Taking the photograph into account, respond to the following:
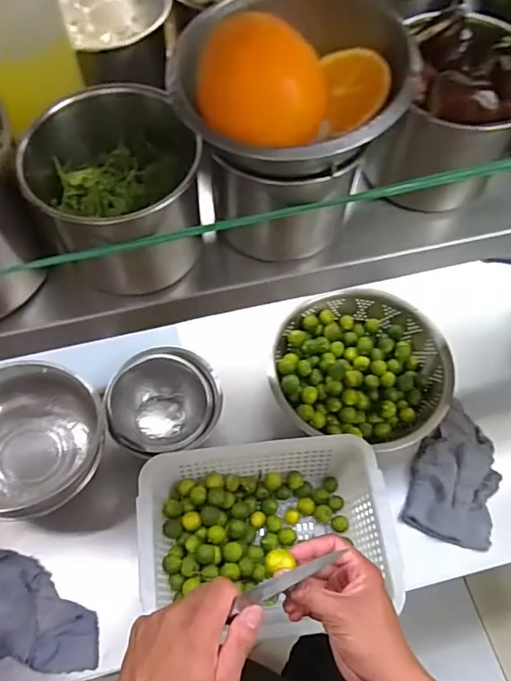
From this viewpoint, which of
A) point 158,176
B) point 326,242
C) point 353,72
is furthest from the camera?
point 326,242

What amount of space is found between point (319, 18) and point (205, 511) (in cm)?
53.8

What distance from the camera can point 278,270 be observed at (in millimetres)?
450

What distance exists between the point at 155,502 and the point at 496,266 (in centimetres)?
89.5

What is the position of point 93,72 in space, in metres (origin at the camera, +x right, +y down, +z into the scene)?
(-0.130, -0.209, 0.431)

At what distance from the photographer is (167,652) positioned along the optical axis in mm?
369

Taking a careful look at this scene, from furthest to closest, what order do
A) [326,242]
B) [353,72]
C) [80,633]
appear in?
[80,633], [326,242], [353,72]

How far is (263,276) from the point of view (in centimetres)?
45.1

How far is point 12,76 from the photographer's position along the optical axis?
0.364m

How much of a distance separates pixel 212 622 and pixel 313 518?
34.5 centimetres

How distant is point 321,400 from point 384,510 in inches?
8.14

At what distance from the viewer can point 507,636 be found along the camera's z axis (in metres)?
1.485

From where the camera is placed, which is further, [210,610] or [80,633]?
[80,633]

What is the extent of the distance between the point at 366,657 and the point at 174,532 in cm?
33.0

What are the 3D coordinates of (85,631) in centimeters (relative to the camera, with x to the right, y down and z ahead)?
(-22.4, 38.7, 60.3)

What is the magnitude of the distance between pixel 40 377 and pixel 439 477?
0.594 metres

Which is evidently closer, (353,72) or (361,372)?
(353,72)

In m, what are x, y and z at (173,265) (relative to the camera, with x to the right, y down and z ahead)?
(-0.065, -0.056, 0.405)

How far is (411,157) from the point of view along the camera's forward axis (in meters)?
0.425

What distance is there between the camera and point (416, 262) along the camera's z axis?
0.467 metres

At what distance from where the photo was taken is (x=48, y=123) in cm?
35.8

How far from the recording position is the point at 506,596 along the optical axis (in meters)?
1.517

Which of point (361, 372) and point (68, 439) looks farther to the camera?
point (361, 372)
